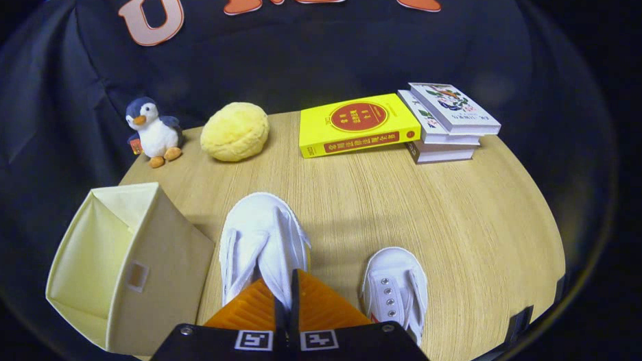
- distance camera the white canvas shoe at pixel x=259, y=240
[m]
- Roughly 0.146 metres.
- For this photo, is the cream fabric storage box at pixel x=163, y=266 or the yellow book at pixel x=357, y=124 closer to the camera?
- The cream fabric storage box.
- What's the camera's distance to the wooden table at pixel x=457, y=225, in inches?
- Roughly 12.5 inches.
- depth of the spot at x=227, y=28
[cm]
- Roughly 48.0 centimetres.
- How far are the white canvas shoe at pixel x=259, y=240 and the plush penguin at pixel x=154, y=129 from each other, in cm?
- Roughly 56.7 centimetres.
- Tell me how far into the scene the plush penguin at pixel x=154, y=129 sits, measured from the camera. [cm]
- Roughly 47.9 centimetres.
